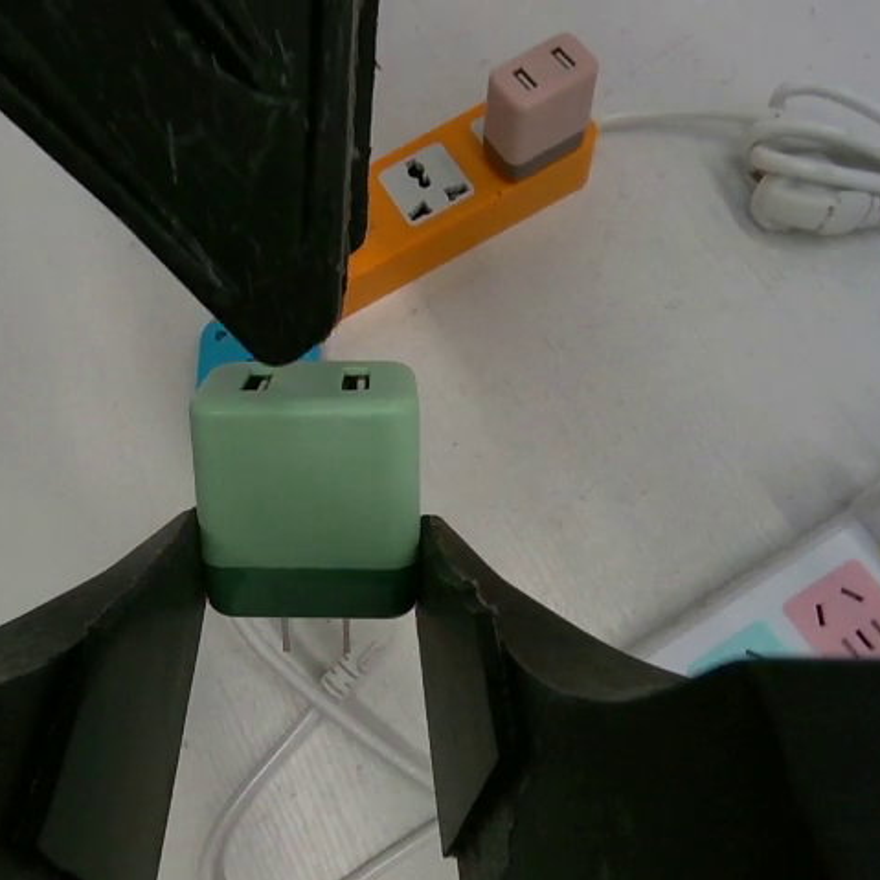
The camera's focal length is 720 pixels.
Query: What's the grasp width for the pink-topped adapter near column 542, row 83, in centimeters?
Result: about 5.1 cm
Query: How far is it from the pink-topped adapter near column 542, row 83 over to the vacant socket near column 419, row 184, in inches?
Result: about 2.7 in
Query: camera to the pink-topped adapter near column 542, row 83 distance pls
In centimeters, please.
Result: about 28.2 cm
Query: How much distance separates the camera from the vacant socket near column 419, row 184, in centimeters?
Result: about 33.2 cm
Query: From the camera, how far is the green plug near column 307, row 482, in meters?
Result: about 0.124 m
